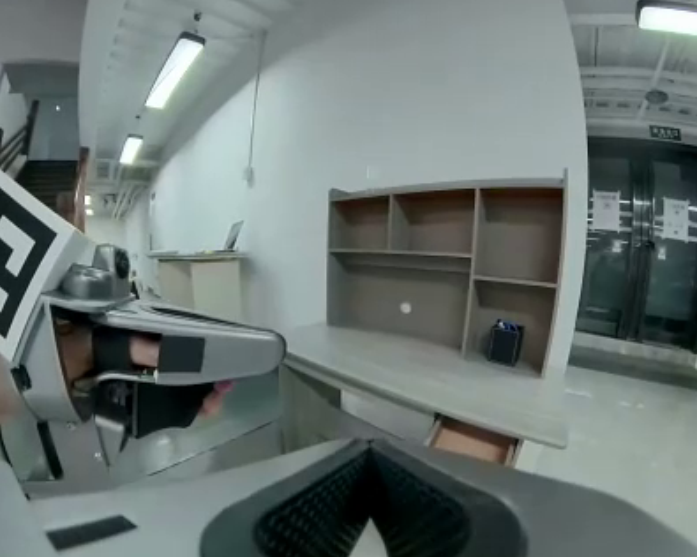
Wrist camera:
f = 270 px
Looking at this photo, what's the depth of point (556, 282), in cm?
62.5 cm.
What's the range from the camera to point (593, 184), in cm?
238.4 cm.
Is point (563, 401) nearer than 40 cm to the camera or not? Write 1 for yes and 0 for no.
0
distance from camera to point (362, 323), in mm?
1199 mm.
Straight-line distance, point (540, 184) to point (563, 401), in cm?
57.6 cm.
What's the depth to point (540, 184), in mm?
620 mm.
